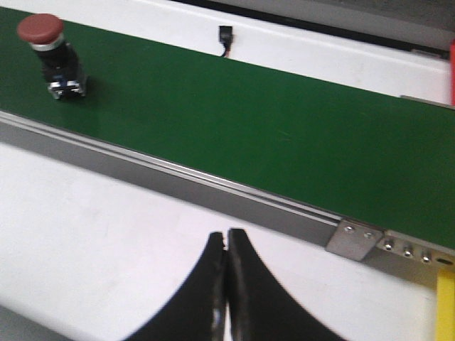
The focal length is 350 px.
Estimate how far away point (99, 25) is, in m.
0.540
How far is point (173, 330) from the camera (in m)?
0.063
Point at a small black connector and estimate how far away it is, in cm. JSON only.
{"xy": [226, 37], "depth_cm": 50.0}
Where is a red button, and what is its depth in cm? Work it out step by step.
Location: (40, 28)
Edge pixels: (17, 29), (62, 29)
Apparent size = 62 − 17 = 45 px
Actual size ≈ 3.7 cm
Distance = focal length × actual size ÷ apparent size = 350 × 3.7 ÷ 45 = 28.8 cm
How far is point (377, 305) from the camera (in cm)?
31.0
